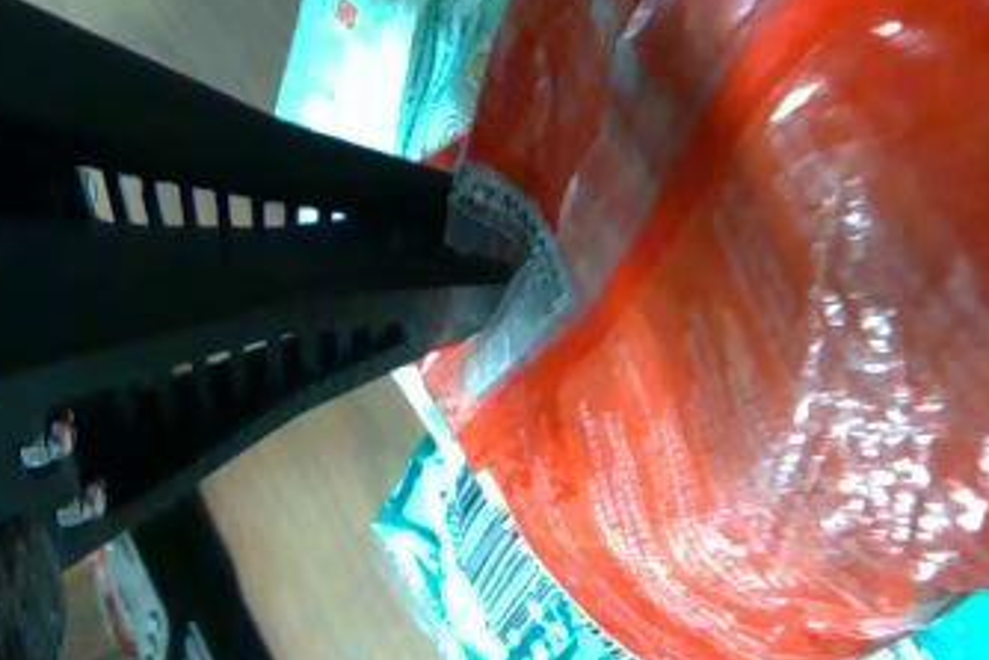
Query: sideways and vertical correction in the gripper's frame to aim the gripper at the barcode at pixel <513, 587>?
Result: left by 0.1 centimeters, down by 7.6 centimeters
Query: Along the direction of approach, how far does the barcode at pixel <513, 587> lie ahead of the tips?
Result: 7.5 centimeters
